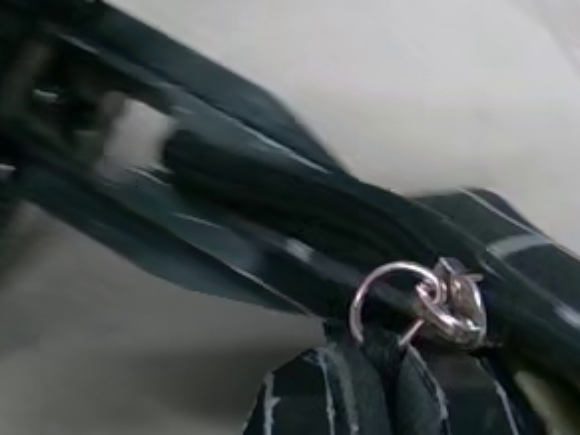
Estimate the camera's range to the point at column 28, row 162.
12.0 cm
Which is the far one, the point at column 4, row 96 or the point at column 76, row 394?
the point at column 76, row 394
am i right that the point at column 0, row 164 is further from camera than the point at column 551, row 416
yes
